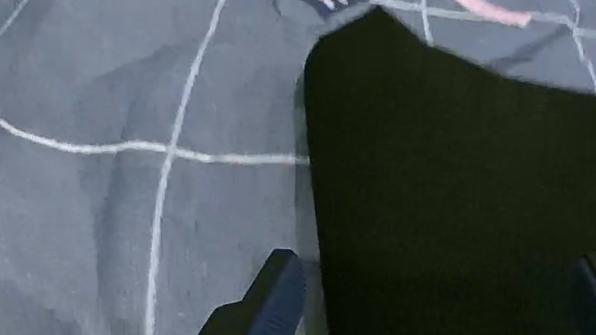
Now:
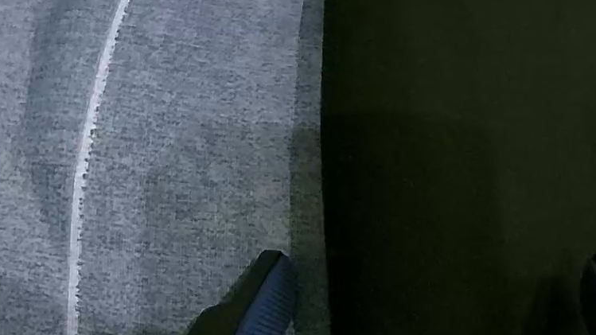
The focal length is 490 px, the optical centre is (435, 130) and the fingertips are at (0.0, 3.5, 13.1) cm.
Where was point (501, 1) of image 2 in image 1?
[444, 166]
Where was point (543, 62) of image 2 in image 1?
[483, 209]
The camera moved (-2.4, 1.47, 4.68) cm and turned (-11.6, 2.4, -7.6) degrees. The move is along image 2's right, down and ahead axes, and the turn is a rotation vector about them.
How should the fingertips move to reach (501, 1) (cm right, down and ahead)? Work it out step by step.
In image 1: (444, 166)
Lens distortion: small
With the camera's turn undone = (444, 166) rotated by (11.6, -2.4, 7.6) degrees = (425, 66)
Shift in x = 425 − 501 = -76 px
Pixels from centre = 425 − 435 = -10 px
Depth = (focal length × move right − pixels from centre × move ahead) ÷ shift = (490 × (-2.4) − (-10) × 4.68) ÷ (-76) = (-1176 − (-46.8)) ÷ (-76) = -1129.2 ÷ (-76) = 14.9 cm
Right of the camera = (x − centre x) × depth ÷ focal length = (501 − 435) × 14.9 ÷ 490 = 2.0 cm
Down from the camera = (y − centre y) × depth ÷ focal length = (1 − 130) × 14.9 ÷ 490 = -3.9 cm
Offset = (right, down, depth) − fingertips = (2.0, -3.9, 14.9) − (0.0, 3.5, 13.1) = (2.0, -7.4, 1.8) cm
Between the fingers? no
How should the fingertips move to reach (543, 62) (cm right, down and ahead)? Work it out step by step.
In image 1: (483, 209)
Lens distortion: small
With the camera's turn undone = (483, 209) rotated by (11.6, -2.4, 7.6) degrees = (458, 113)
Shift in x = 458 − 543 = -85 px
Pixels from centre = 458 − 435 = 23 px
Depth = (focal length × move right − pixels from centre × move ahead) ÷ shift = (490 × (-2.4) − 23 × 4.68) ÷ (-85) = (-1176 − 107.64) ÷ (-85) = -1283.64 ÷ (-85) = 15.1 cm
Right of the camera = (x − centre x) × depth ÷ focal length = (543 − 435) × 15.1 ÷ 490 = 3.3 cm
Down from the camera = (y − centre y) × depth ÷ focal length = (62 − 130) × 15.1 ÷ 490 = -2.1 cm
Offset = (right, down, depth) − fingertips = (3.3, -2.1, 15.1) − (0.0, 3.5, 13.1) = (3.3, -5.6, 2.0) cm
Between the fingers? no
